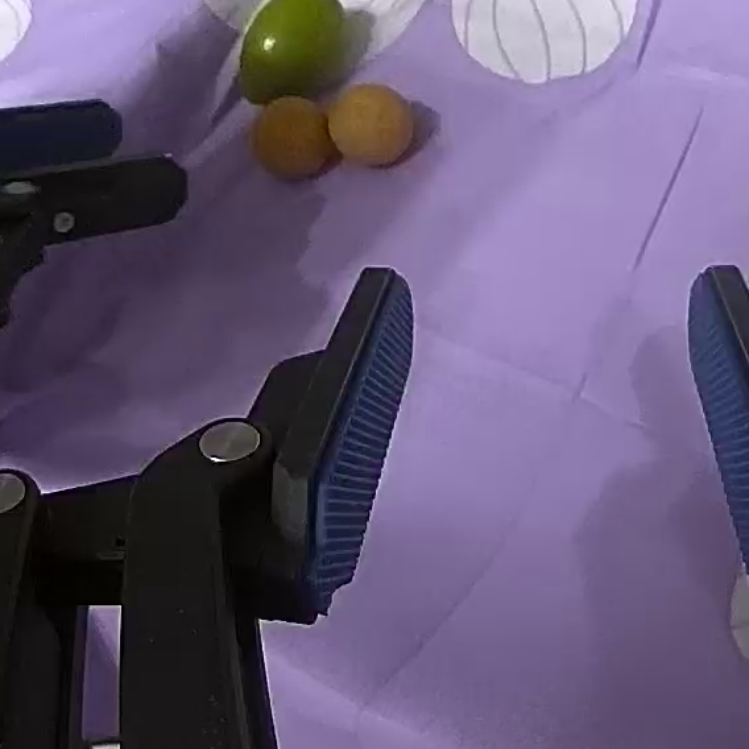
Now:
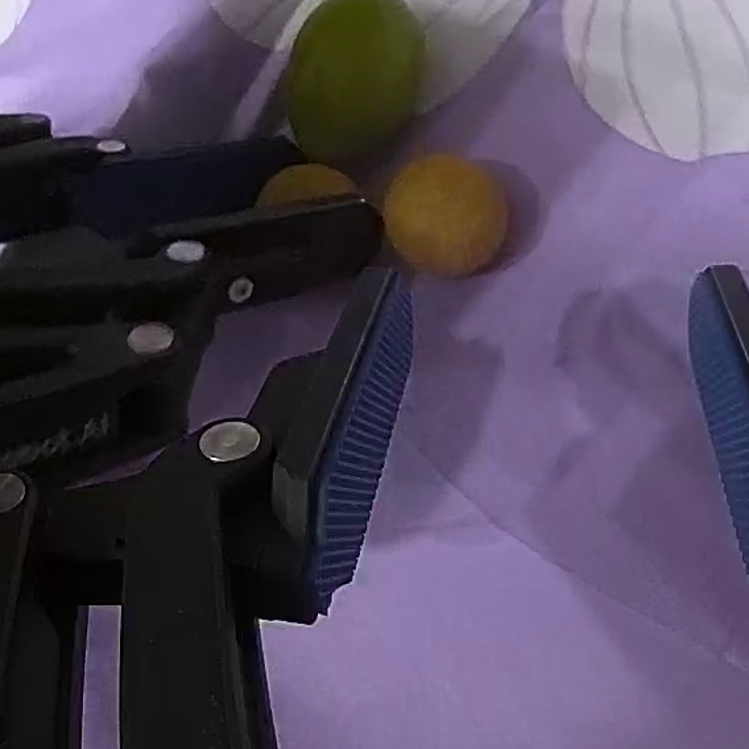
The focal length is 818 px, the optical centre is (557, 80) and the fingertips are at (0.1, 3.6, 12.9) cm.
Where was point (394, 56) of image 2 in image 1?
[334, 28]
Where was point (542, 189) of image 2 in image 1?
[438, 110]
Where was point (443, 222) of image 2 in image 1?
[367, 121]
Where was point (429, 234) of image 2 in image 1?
[357, 130]
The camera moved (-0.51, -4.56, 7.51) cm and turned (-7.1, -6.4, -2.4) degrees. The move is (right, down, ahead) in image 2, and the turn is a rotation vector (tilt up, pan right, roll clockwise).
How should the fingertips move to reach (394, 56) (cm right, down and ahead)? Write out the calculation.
Same point in image 1: (334, 28)
Lens distortion: small
Without the rotation = (334, 28) rotated by (7.1, 6.4, 2.4) degrees = (431, -80)
Parallax in y = -80 − 56 = -136 px
Pixels from centre = -80 − 80 = -160 px
Depth = (focal length × move down − pixels from centre × move ahead) ÷ parallax = (818 × (-4.56) − (-160) × 7.51) ÷ (-136) = (-3730.08 − (-1201.6)) ÷ (-136) = -2528.48 ÷ (-136) = 18.6 cm
Right of the camera = (x − centre x) × depth ÷ focal length = (394 − 557) × 18.6 ÷ 818 = -3.7 cm
Down from the camera = (y − centre y) × depth ÷ focal length = (56 − 80) × 18.6 ÷ 818 = -0.5 cm
Offset = (right, down, depth) − fingertips = (-3.7, -0.5, 18.6) − (0.1, 3.6, 12.9) = (-3.8, -4.1, 5.7) cm
Between the fingers? no
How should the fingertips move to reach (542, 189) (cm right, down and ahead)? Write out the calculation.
Same point in image 1: (438, 110)
Lens distortion: small
Without the rotation = (438, 110) rotated by (7.1, 6.4, 2.4) degrees = (531, 5)
Parallax in y = 5 − 189 = -184 px
Pixels from centre = 5 − 80 = -75 px
Depth = (focal length × move down − pixels from centre × move ahead) ÷ parallax = (818 × (-4.56) − (-75) × 7.51) ÷ (-184) = (-3730.08 − (-563.25)) ÷ (-184) = -3166.83 ÷ (-184) = 17.2 cm
Right of the camera = (x − centre x) × depth ÷ focal length = (542 − 557) × 17.2 ÷ 818 = -0.3 cm
Down from the camera = (y − centre y) × depth ÷ focal length = (189 − 80) × 17.2 ÷ 818 = 2.3 cm
Offset = (right, down, depth) − fingertips = (-0.3, 2.3, 17.2) − (0.1, 3.6, 12.9) = (-0.4, -1.3, 4.3) cm
Between the fingers? no
